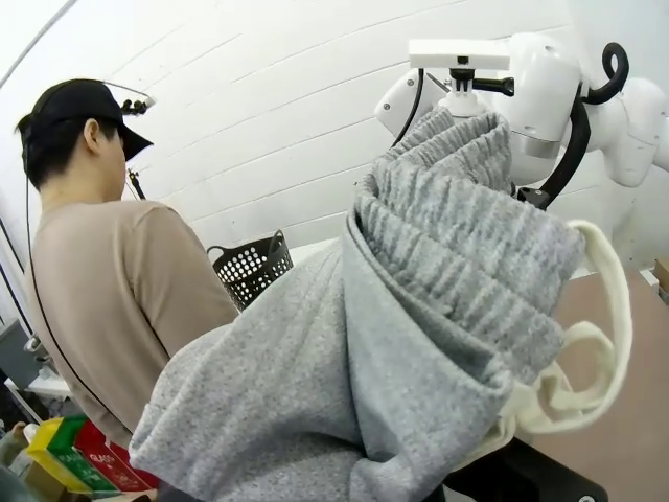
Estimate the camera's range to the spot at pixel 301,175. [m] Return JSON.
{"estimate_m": 1.80}
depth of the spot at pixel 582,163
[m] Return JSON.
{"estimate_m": 1.48}
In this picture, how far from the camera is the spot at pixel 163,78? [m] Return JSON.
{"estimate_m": 1.65}
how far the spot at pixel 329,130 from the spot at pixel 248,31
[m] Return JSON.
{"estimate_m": 0.62}
